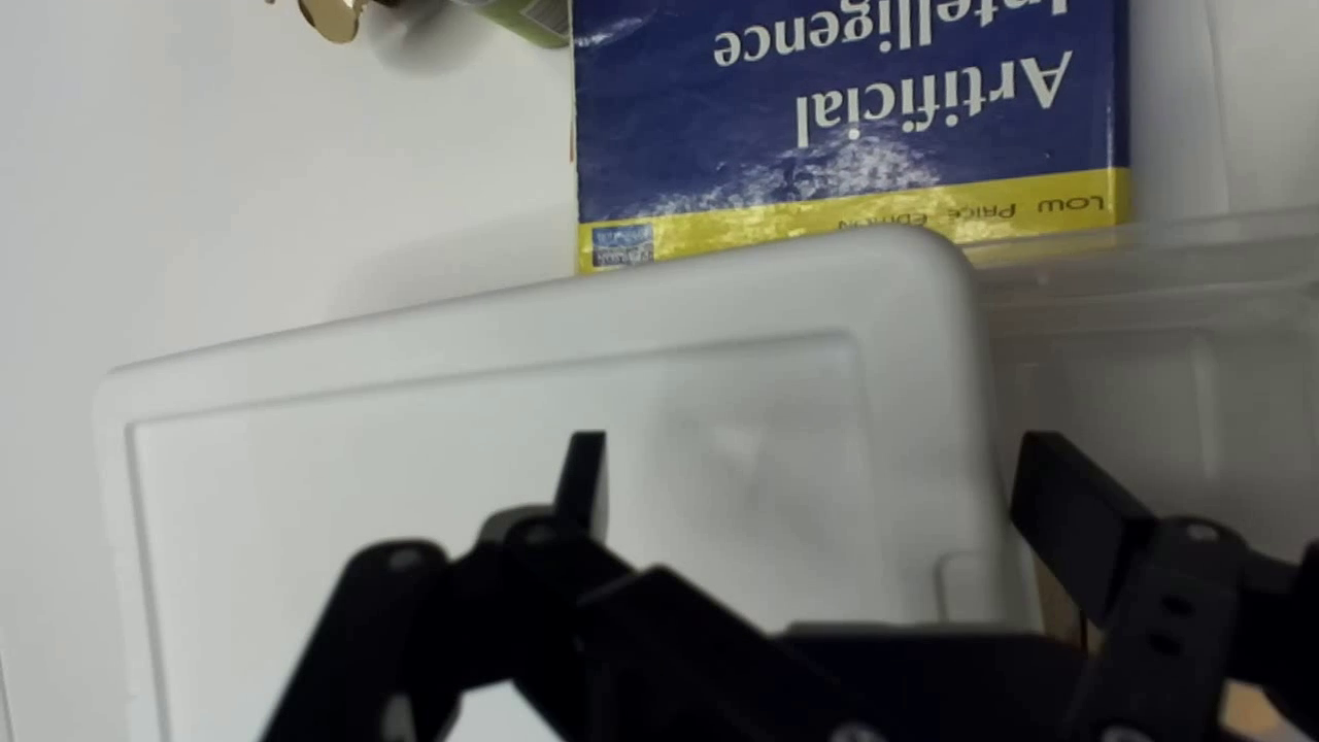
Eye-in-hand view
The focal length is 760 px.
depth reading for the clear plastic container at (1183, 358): 24.2 cm
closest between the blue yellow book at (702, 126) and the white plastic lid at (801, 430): the white plastic lid
